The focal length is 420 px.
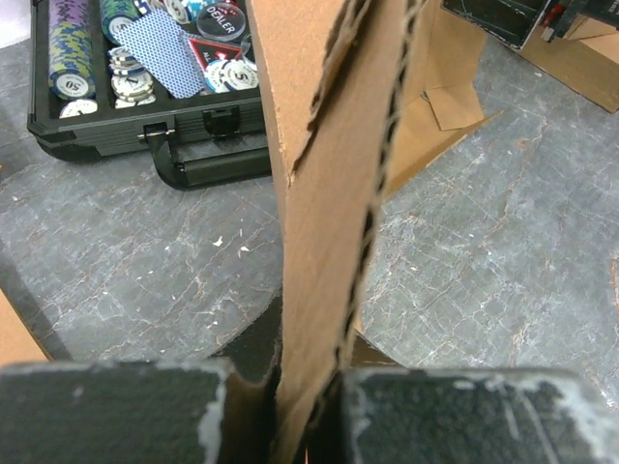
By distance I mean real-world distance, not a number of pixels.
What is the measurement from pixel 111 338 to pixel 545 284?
39.2cm

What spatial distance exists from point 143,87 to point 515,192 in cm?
39.3

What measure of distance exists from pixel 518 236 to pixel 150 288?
355 mm

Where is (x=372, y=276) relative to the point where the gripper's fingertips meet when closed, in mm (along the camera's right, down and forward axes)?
(61, 22, 236)

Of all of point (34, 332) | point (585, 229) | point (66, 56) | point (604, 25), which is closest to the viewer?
point (34, 332)

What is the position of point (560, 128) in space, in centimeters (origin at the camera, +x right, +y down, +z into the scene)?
(29.5, -12.2, 49.1)

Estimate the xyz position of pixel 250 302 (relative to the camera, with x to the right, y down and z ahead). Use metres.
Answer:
(-0.051, 0.061, 0.364)

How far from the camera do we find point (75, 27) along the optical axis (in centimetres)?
40.1

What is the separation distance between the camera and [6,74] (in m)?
0.45

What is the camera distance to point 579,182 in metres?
0.46

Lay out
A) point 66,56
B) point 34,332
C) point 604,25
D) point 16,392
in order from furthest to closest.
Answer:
point 604,25 > point 66,56 > point 34,332 > point 16,392

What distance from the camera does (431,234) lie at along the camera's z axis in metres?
0.41

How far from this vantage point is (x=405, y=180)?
17.25 inches

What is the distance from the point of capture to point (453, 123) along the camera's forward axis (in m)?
0.46

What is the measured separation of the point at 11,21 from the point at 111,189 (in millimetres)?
262

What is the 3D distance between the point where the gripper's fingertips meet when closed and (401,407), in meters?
0.12

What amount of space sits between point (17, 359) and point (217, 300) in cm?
15.1

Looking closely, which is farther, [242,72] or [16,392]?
[242,72]

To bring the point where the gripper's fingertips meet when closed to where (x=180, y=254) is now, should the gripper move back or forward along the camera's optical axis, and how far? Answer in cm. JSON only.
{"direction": "forward", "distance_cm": 22.8}

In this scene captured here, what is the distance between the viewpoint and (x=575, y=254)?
415mm

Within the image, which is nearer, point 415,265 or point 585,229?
point 415,265

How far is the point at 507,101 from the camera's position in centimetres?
50.3

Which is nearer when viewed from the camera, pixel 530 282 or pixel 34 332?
pixel 34 332

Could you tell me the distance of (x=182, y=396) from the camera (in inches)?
1.26

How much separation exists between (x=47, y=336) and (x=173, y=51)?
282 millimetres

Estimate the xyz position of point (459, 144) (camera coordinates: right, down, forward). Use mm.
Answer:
(167, -97, 466)

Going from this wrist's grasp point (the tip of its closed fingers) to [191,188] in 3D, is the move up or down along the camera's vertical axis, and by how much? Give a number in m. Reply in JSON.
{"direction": "up", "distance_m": 0.061}
